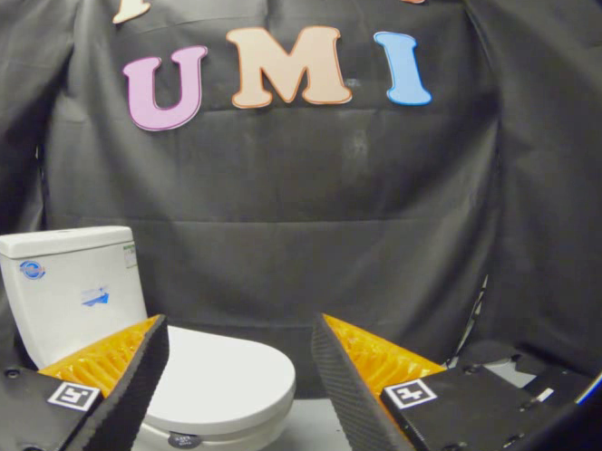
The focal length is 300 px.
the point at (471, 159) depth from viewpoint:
87.3 cm.
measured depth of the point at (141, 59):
73.0 cm.
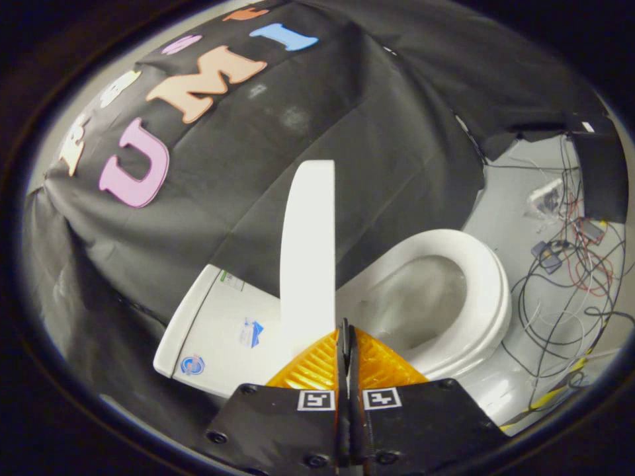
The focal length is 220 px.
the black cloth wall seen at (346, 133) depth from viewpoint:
64.1 cm.
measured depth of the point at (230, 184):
61.4 cm.
